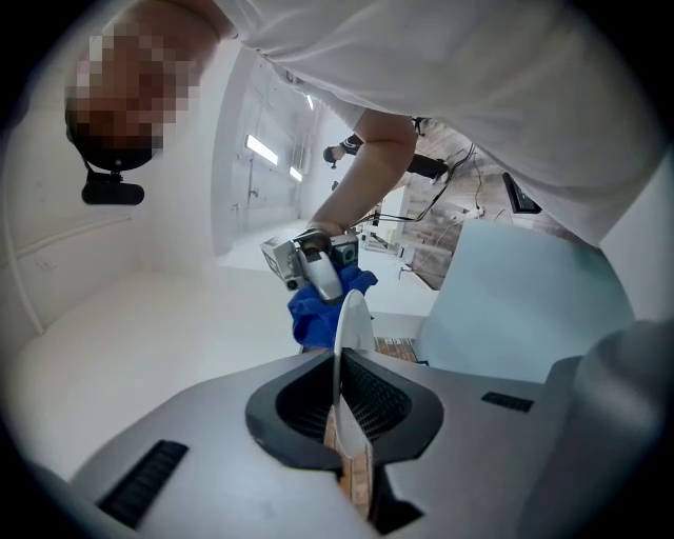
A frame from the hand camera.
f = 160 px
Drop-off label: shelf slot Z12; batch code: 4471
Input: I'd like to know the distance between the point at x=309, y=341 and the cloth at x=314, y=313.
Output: 0.036 m
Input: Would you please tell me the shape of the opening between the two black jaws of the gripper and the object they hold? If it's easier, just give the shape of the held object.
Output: The held object is round and thin.
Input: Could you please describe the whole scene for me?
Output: A gripper with black jaws is holding a thin white object in a bright room with white walls. A person in a white top leans overhead, with their face blurred out and a device on their hand next to some blue cloth. Cables and other equipment can be seen in the background.
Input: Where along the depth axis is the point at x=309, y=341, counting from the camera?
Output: 0.167 m
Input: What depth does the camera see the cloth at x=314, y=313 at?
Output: 0.161 m
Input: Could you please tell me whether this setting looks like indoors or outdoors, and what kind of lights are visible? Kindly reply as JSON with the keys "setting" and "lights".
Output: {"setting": "indoors", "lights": "long white ceiling lights"}
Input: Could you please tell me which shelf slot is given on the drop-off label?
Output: Shelf slot Z12
